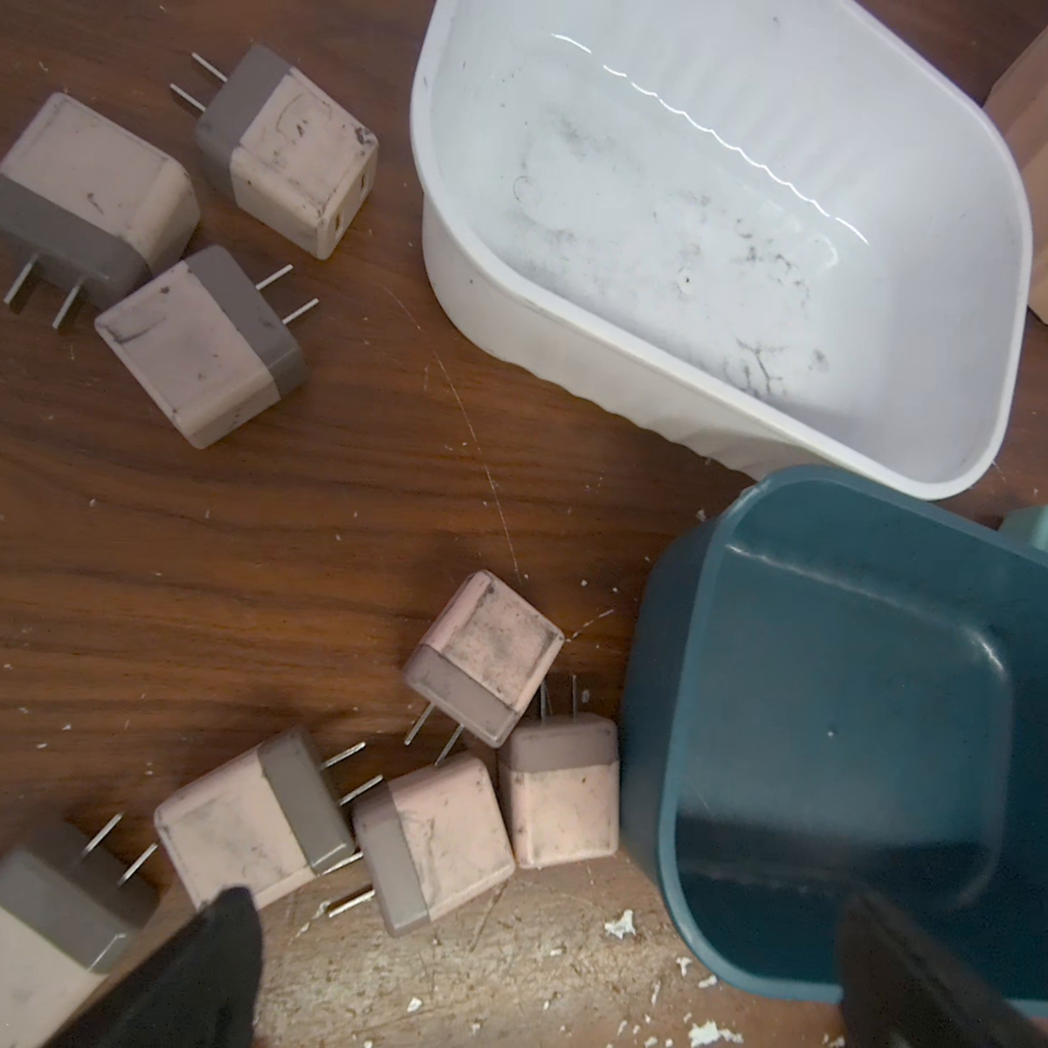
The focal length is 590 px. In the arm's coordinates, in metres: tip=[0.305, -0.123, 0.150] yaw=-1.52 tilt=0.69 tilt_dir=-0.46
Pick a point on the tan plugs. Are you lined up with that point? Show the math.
Tan plugs: at (433, 844)
Going straight down, the gripper lands at: (409, 745)
Offset right in the image ≈ 0.004 m
Offset up in the image ≈ -0.025 m
Image right, in the arm's axes = (cos(yaw), sin(yaw)) = (cos(-1.52), sin(-1.52)) = (0.051, -0.999)
Image up, in the arm's axes = (-sin(yaw), cos(yaw)) = (0.999, 0.051)
Move = offset right · image right + offset up · image up = 0.004 · (0.051, -0.999) + (-0.025) · (0.999, 0.051) = (-0.025, -0.005) m
Target = tip + move = (0.305, -0.123) + (-0.025, -0.005) = (0.280, -0.128) m
Distance to move = √((-0.025)² + (-0.005)²) = 0.025 m
Lined up (within 0.02 m)? 0.025 ≥ 0.02, so no
